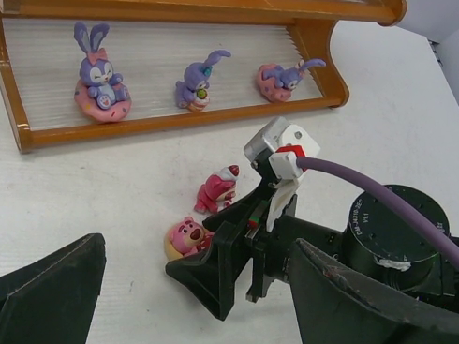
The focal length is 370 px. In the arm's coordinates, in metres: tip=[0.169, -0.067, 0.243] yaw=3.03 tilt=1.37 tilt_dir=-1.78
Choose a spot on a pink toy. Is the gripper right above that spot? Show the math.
Pink toy: pixel (216, 189)
Spot straight below the gripper: (101, 322)
Error right in the image: about 0.095 m
Error up in the image: about 0.137 m
Image right, in the arm's axes = (cos(yaw), sin(yaw)) = (cos(3.03), sin(3.03)) = (-0.994, 0.111)
Image up, in the arm's axes = (-sin(yaw), cos(yaw)) = (-0.111, -0.994)
Move = error right * image right + error up * image up = 0.095 * (-0.994, 0.111) + 0.137 * (-0.111, -0.994) = (-0.110, -0.126) m
Goal = tip + move = (0.169, -0.067) + (-0.110, -0.126) = (0.059, -0.193) m
Distance to move = sqrt((-0.110)^2 + (-0.126)^2) = 0.167 m
Lined up (within 0.02 m)? 0.167 >= 0.02, so no
